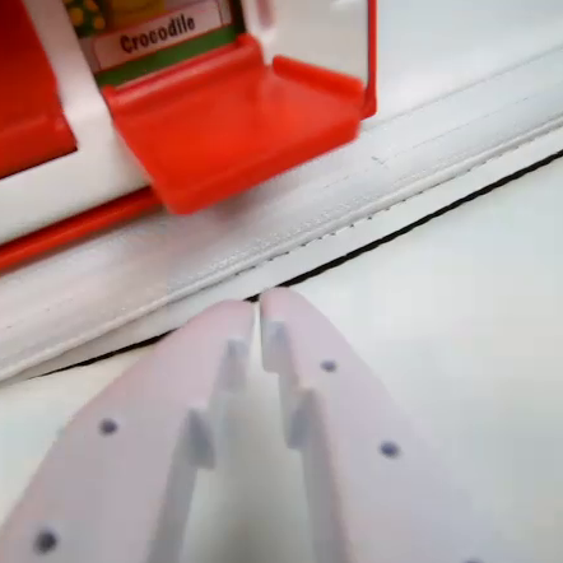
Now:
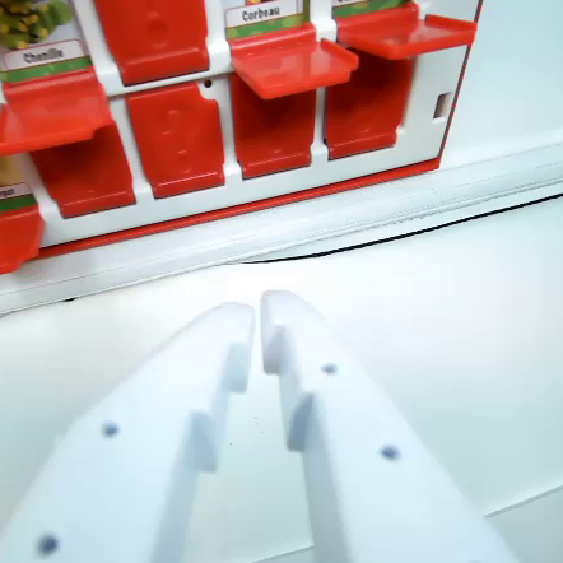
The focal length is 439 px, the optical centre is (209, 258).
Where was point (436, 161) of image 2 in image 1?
[369, 95]
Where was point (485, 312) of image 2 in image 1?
[532, 371]
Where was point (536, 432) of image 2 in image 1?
out of view
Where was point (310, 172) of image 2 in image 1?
[82, 165]
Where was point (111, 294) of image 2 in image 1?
out of view
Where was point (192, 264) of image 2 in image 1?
out of view
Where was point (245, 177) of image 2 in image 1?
out of view
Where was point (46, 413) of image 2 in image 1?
out of view
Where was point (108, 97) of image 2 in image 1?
out of view
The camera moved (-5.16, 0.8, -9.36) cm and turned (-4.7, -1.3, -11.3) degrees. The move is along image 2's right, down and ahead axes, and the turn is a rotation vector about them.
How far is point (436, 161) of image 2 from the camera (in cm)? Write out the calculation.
Same point in image 1: (369, 95)
Lens distortion: small
With the camera's turn undone = (369, 95) rotated by (4.7, 1.3, 11.3) degrees = (419, 89)
Shift in y = 89 - 161 = -72 px
Pixels from centre = 89 - 258 = -169 px
Depth = (focal length * move down - pixels from centre * move ahead) / shift = (439 * 0.8 - (-169) * (-9.36)) / (-72) = (351.2 - 1581.84) / (-72) = -1230.64 / (-72) = 17.1 cm
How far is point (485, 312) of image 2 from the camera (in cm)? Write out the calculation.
Same point in image 1: (532, 371)
Lens distortion: small
With the camera's turn undone = (532, 371) rotated by (4.7, 1.3, 11.3) degrees = (515, 396)
Shift in y = 396 - 312 = 84 px
Pixels from centre = 396 - 258 = 138 px
Depth = (focal length * move down - pixels from centre * move ahead) / shift = (439 * 0.8 - 138 * (-9.36)) / 84 = (351.2 - (-1291.68)) / 84 = 1642.88 / 84 = 19.6 cm
